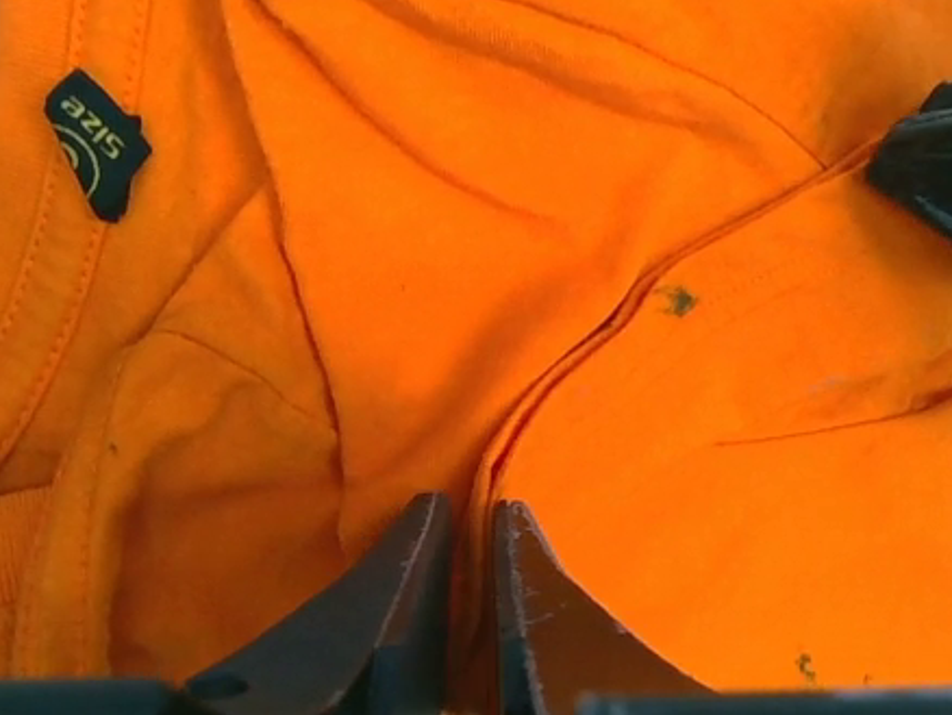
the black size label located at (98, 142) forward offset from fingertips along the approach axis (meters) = 0.03
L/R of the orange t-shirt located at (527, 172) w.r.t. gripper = right
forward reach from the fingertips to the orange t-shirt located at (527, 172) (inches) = 2
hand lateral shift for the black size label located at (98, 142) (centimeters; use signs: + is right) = -6
